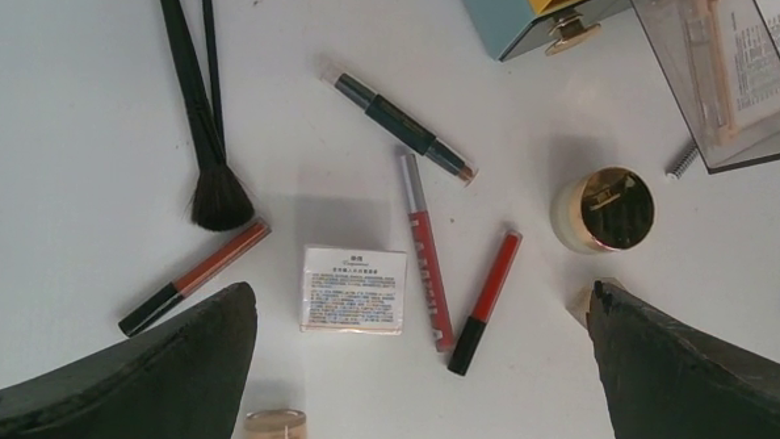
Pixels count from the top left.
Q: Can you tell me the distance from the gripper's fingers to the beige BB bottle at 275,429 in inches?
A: 8.5 inches
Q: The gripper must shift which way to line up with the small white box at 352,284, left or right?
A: Left
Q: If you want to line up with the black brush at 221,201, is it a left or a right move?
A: Left
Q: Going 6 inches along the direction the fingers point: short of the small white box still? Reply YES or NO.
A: NO
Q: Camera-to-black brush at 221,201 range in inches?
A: 13.5 inches
